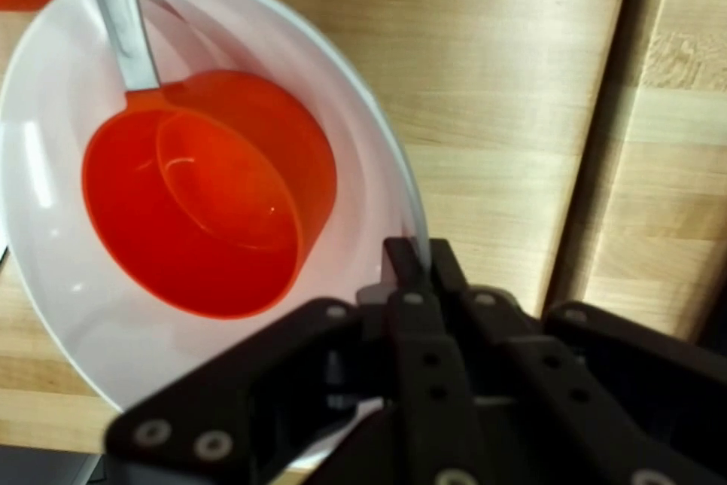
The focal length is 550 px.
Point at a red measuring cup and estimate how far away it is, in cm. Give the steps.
Pixel: (211, 176)
Edge pixels: (94, 225), (228, 71)
Apparent size = √((228 - 94)² + (225 - 71)²) = 204 px
Real size ≈ 7.6 cm
Distance = focal length · real size / apparent size = 550 · 7.6 / 204 = 20.5 cm
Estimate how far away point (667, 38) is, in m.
0.27
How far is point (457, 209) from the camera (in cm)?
30.5
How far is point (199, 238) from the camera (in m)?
0.23
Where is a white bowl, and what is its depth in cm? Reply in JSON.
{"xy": [135, 342], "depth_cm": 23.9}
